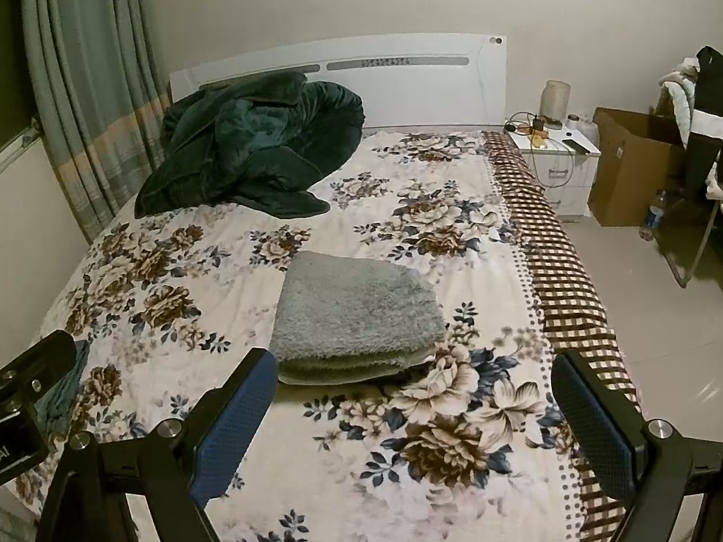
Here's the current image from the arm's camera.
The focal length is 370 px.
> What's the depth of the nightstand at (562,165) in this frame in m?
~1.579 m
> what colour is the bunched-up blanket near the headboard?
dark green
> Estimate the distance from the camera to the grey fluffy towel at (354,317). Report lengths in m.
~0.651 m
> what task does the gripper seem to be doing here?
folding or tidying fabric items
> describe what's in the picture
A bedroom seen from a gripper camera, with the open jaws facing a bed that holds folded and crumpled fabric, next to a small white cabinet and a cardboard box.
